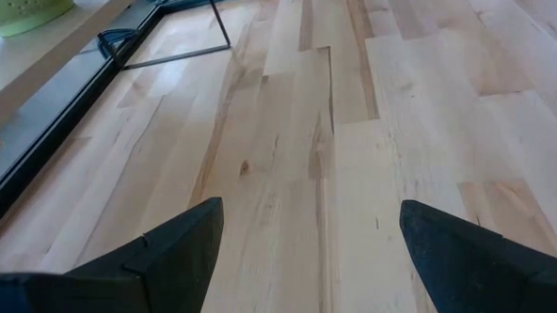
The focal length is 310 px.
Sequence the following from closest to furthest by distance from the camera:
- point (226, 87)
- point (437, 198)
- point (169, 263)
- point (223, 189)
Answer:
point (169, 263), point (437, 198), point (223, 189), point (226, 87)

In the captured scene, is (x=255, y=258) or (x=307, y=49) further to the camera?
(x=307, y=49)

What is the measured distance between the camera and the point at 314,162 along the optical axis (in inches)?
10.19

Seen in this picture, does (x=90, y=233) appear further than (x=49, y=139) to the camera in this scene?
No

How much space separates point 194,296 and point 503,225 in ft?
0.62

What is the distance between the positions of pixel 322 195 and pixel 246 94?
0.18 metres

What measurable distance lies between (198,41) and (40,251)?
37.3cm

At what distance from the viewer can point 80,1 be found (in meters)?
0.27

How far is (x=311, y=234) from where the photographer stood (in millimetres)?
213

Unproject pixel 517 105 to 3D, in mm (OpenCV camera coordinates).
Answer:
(194, -41, 241)

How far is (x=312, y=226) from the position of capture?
0.713ft

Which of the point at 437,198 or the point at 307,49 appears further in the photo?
the point at 307,49

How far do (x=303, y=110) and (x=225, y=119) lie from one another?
8.8 centimetres

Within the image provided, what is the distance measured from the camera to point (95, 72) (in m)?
0.49

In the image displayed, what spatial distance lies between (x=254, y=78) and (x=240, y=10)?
0.25 m

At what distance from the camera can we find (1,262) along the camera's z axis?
27.9cm

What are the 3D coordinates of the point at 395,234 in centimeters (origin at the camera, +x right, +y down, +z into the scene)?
(7.6, 5.1, 19.6)

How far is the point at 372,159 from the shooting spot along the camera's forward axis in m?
0.24

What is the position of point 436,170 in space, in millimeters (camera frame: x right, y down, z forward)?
(116, 10, 221)

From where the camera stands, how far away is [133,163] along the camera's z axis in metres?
0.33

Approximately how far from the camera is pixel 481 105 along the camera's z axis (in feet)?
0.82

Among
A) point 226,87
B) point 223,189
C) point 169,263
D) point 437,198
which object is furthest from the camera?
point 226,87

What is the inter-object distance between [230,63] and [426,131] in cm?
28.4
